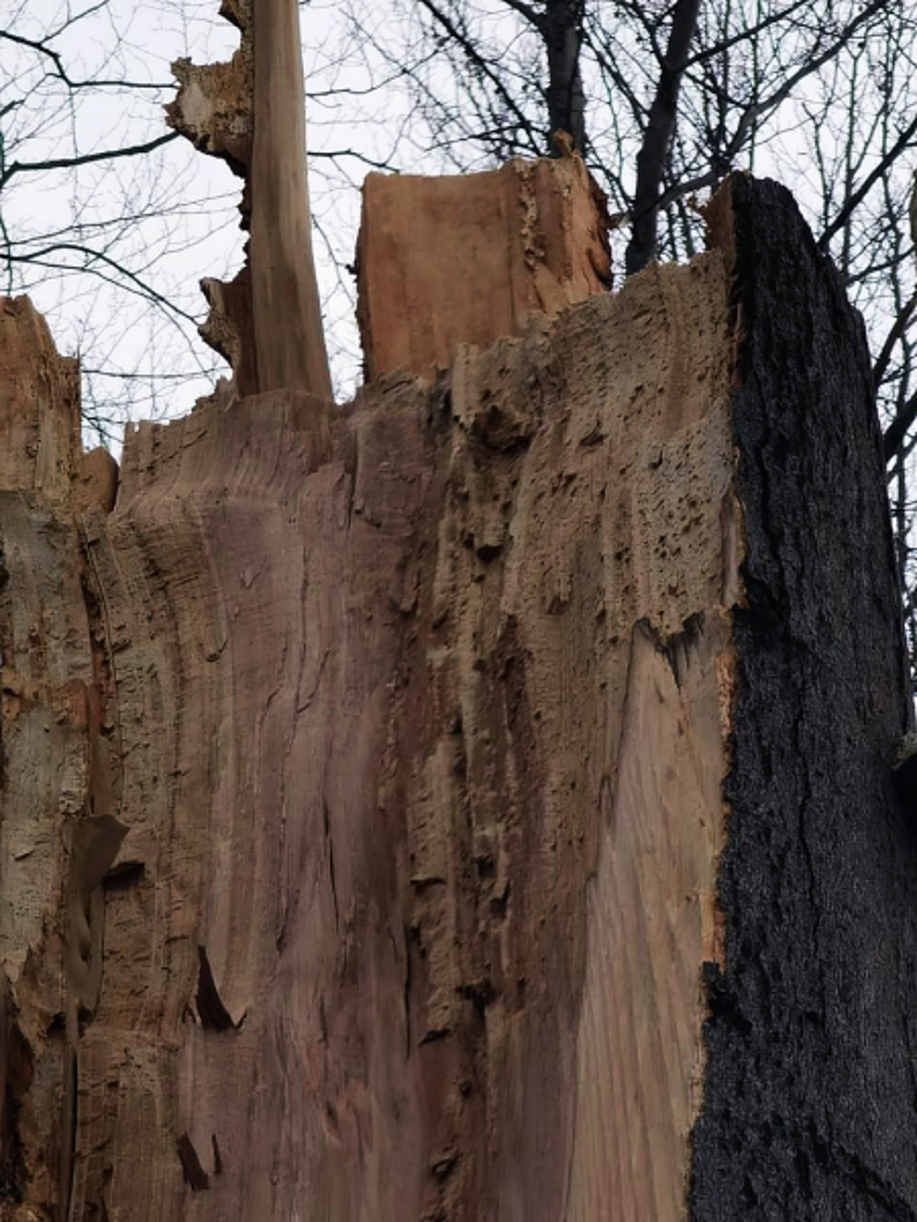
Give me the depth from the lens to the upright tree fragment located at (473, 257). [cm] approx. 289.0 centimeters
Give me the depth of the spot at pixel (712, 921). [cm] approx. 220.9 centimeters
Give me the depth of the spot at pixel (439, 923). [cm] approx. 241.1 centimeters
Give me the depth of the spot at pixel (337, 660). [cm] approx. 257.3 centimeters
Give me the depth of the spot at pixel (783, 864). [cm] approx. 228.5 centimeters
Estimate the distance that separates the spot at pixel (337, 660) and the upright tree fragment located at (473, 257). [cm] approx. 59.0 centimeters
